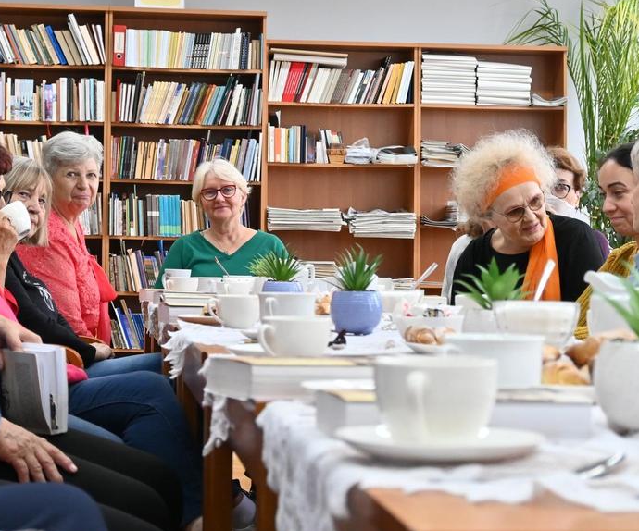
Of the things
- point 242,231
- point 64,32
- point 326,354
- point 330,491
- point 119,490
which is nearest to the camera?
point 330,491

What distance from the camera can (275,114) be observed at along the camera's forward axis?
618 centimetres

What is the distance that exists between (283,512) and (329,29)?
18.6 ft

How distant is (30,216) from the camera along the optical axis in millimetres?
3573

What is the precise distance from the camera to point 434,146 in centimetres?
618

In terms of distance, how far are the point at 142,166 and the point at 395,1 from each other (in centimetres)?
176

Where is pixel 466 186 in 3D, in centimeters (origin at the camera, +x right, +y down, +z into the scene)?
(46, -25, 353)

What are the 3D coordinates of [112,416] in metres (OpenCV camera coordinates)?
(-0.49, 0.36, 2.66)

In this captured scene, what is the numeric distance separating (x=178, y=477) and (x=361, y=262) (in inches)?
26.3

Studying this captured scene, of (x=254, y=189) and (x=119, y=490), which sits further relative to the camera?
(x=254, y=189)

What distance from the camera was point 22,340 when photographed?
2564 mm

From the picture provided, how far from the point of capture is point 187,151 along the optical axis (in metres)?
6.07

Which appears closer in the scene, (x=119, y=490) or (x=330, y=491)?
(x=330, y=491)

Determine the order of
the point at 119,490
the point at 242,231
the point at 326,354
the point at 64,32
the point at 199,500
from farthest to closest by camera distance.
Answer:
the point at 64,32
the point at 242,231
the point at 199,500
the point at 119,490
the point at 326,354

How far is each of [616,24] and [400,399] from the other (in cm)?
562

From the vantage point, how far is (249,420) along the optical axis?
1215 millimetres

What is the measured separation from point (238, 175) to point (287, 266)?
201 centimetres

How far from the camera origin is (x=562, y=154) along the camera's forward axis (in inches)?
193

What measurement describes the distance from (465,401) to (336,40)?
572 centimetres

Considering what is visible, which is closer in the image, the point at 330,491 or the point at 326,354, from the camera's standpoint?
the point at 330,491

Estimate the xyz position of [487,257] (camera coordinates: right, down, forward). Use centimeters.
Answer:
(52, -2, 350)

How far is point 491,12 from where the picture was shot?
21.1 ft

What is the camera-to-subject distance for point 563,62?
624 centimetres
